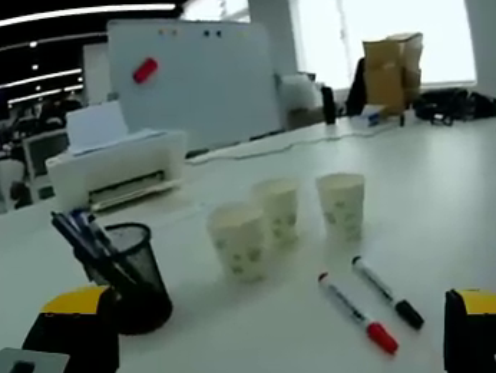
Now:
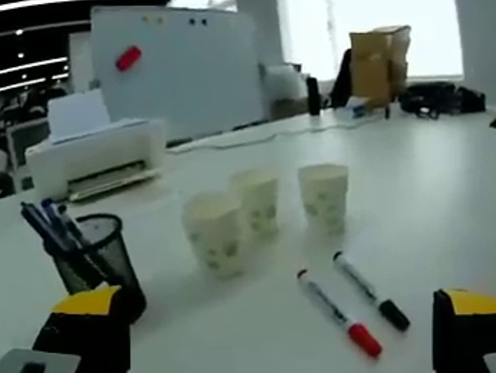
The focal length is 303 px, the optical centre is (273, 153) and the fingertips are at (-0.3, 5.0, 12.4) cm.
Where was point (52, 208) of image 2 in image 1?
[82, 218]
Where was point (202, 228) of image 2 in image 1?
[227, 235]
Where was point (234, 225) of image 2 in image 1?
[257, 232]
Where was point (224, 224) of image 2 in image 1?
[247, 231]
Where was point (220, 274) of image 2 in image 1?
[243, 278]
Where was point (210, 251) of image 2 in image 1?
[234, 257]
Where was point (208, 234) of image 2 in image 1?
[232, 241]
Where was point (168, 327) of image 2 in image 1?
[193, 331]
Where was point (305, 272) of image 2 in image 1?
[326, 275]
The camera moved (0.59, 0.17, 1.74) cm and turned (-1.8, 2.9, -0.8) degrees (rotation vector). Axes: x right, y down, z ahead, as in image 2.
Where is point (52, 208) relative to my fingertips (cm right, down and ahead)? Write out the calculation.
Same point in image 1: (82, 218)
Lens distortion: too large to triangulate
Depth ≈ 24.5 cm
Right of the camera ≈ -22.6 cm
Down from the camera ≈ 5.6 cm
Offset = (right, down, depth) − fingertips = (-22.6, 5.6, 24.5) − (-0.3, 5.0, 12.4) = (-22.3, 0.6, 12.1) cm
Between the fingers? no
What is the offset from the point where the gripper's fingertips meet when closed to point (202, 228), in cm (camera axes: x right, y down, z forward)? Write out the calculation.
Same point in image 1: (227, 235)
Lens distortion: small
Corrected for the turn = (227, 235) rotated by (1.8, -2.9, 0.8) degrees = (211, 225)
Parallax in x = 211 − 202 = 9 px, too small to triangulate
Depth ≈ 30.2 cm
Right of the camera ≈ -7.3 cm
Down from the camera ≈ 7.8 cm
Offset = (right, down, depth) − fingertips = (-7.3, 7.8, 30.2) − (-0.3, 5.0, 12.4) = (-7.0, 2.8, 17.8) cm
Between the fingers? no
